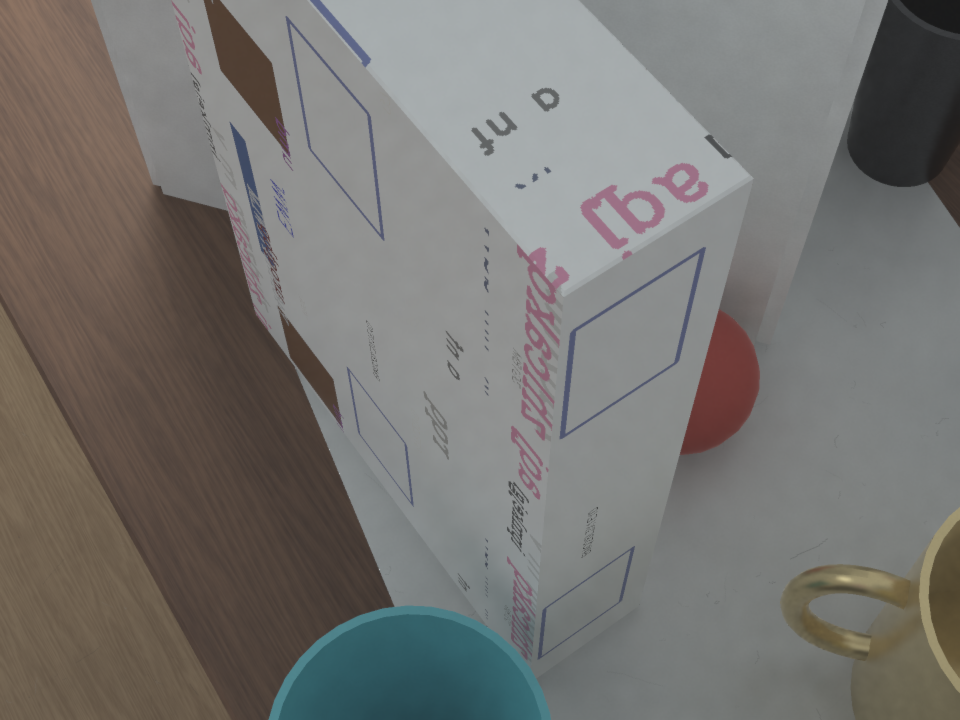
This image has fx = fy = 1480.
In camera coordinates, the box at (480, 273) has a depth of 352 mm.
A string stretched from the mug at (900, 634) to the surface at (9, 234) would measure 416 mm.
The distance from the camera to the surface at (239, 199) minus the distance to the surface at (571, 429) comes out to 164 mm.
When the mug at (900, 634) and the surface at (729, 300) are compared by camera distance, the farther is the surface at (729, 300).
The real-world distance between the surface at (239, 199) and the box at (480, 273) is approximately 213 mm.
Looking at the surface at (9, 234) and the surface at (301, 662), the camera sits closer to the surface at (301, 662).
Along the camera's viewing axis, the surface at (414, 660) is 514 mm out.
